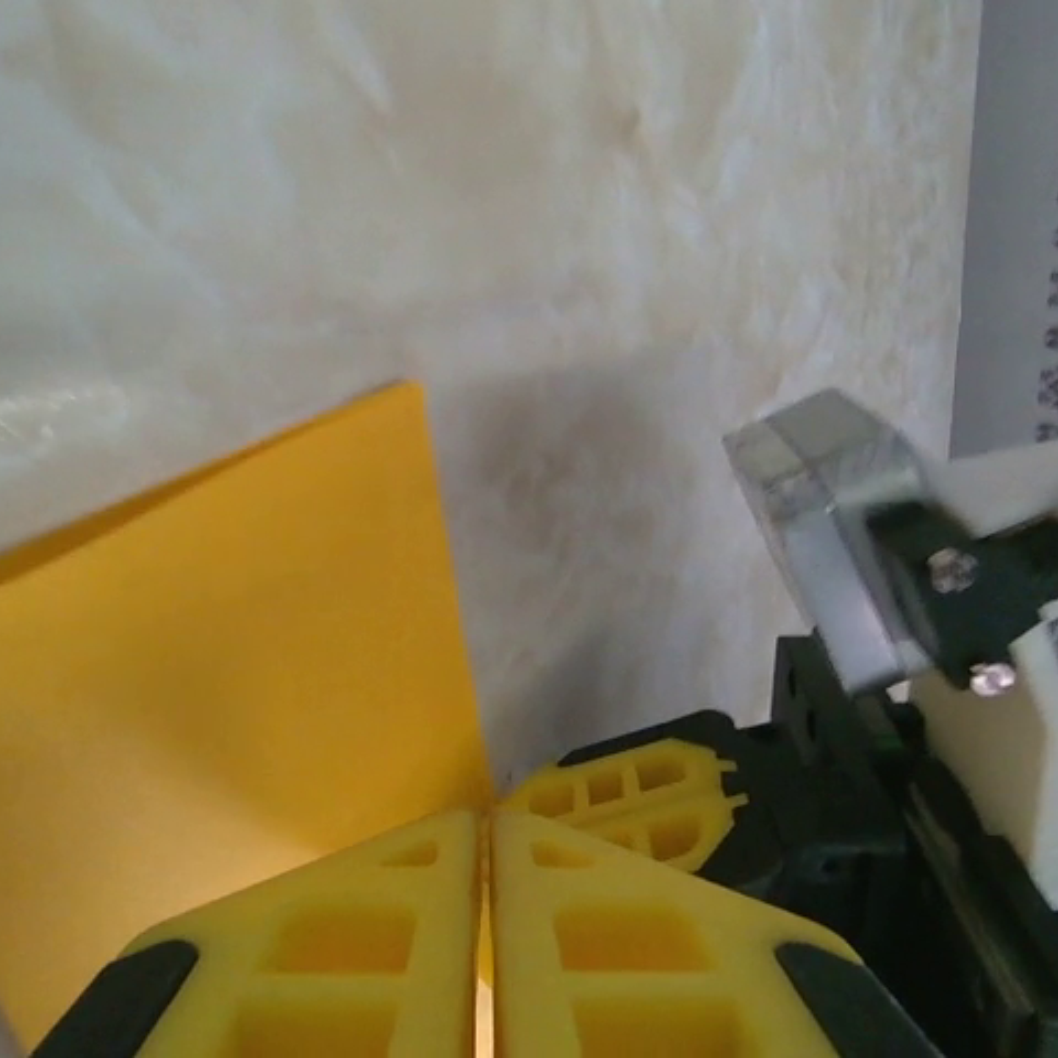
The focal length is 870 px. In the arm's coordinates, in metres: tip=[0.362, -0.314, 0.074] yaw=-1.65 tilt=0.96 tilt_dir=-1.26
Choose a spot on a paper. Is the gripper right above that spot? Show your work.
Paper: pixel (166, 706)
Spot straight below the gripper: (178, 735)
Offset right in the image ≈ -0.001 m
Offset up in the image ≈ 0.005 m
Image right, in the arm's axes = (cos(yaw), sin(yaw)) = (cos(-1.65), sin(-1.65)) = (-0.079, -0.997)
Image up, in the arm's axes = (-sin(yaw), cos(yaw)) = (0.997, -0.079)
Move = offset right × image right + offset up × image up = -0.001 × (-0.079, -0.997) + 0.005 × (0.997, -0.079) = (0.005, 0.001) m
New position = tip + move = (0.362, -0.314) + (0.005, 0.001) = (0.367, -0.313) m
Distance to move = √(0.005² + 0.001²) = 0.005 m
Lined up (within 0.02 m)? 0.005 < 0.02, so yes
